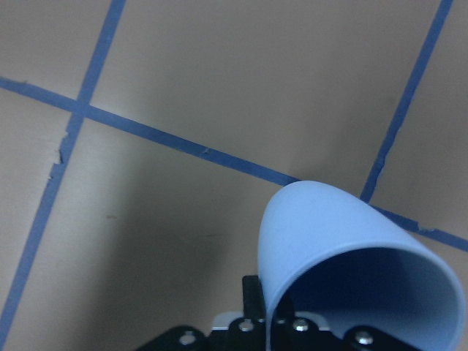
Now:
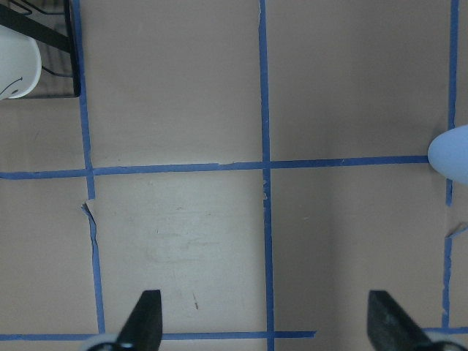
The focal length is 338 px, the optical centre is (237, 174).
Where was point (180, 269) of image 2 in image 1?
out of view
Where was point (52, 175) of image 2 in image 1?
out of view
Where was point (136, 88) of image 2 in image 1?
out of view
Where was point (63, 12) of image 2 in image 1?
out of view
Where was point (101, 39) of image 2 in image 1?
out of view
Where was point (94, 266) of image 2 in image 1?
out of view
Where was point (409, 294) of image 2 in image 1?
out of view
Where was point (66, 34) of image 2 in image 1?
out of view
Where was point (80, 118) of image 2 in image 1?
out of view
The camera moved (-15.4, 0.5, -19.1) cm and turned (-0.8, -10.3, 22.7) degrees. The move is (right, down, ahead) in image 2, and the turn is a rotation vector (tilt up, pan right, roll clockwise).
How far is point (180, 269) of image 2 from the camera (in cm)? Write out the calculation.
In image 1: out of view, so can't triangulate
Estimated depth ≈ 47.0 cm
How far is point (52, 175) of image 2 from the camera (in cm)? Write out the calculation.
In image 1: out of view, so can't triangulate
Estimated depth ≈ 46.1 cm
